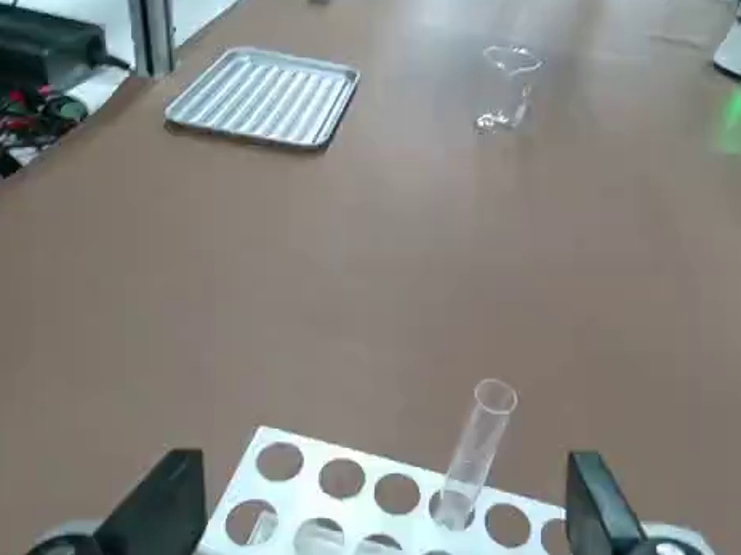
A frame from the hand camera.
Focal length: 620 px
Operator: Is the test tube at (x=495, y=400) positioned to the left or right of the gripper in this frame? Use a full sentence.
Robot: To line up with the test tube at (x=495, y=400), the gripper must shift right.
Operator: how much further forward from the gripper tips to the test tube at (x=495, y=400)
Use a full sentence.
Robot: The forward offset of the test tube at (x=495, y=400) from the gripper's fingertips along the approach axis is 4.6 inches.
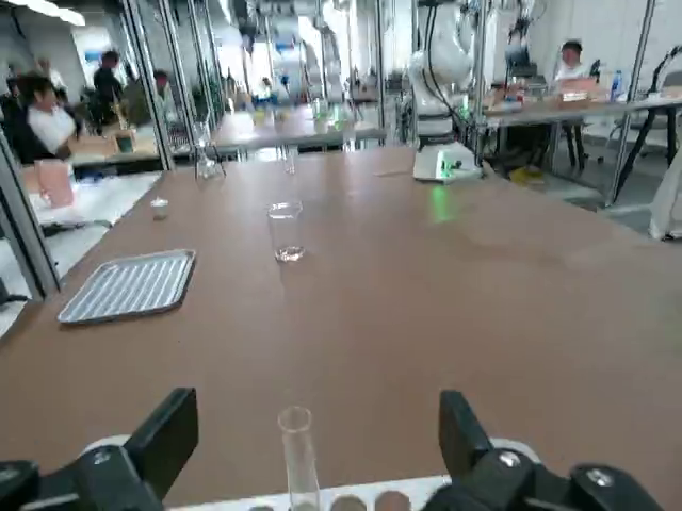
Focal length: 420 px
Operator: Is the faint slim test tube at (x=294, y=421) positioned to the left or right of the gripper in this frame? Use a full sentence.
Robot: To line up with the faint slim test tube at (x=294, y=421), the gripper must shift left.
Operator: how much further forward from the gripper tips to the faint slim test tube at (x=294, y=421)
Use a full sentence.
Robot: The forward offset of the faint slim test tube at (x=294, y=421) from the gripper's fingertips along the approach axis is 3.0 inches.
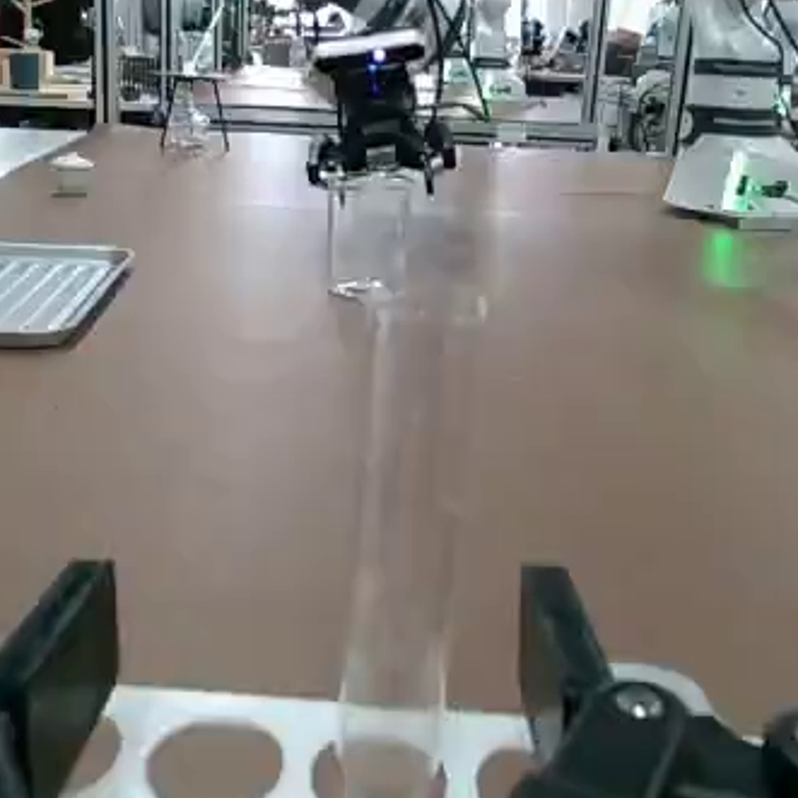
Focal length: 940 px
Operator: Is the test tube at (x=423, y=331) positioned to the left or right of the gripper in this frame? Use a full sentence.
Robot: To line up with the test tube at (x=423, y=331), the gripper must shift right.
